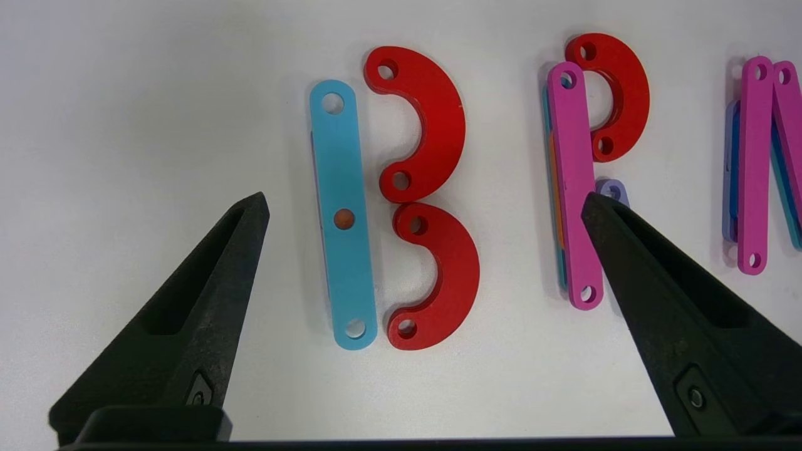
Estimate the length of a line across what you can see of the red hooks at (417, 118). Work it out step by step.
Physical size ~ 6.8 cm
Edges: (408, 49), (428, 194)
Size in the image = sqrt((428 - 408)**2 + (194 - 49)**2) = 146 px
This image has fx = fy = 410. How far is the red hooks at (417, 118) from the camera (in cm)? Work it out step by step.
Distance = focal length * physical size / size in the image = 410 * 6.8 / 146 = 19.1 cm
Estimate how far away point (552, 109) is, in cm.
20.6
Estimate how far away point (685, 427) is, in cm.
7.8
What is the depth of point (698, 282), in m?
0.083
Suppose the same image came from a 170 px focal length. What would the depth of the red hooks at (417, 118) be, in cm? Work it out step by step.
Distance = focal length * physical size / size in the image = 170 * 6.8 / 146 = 7.9 cm
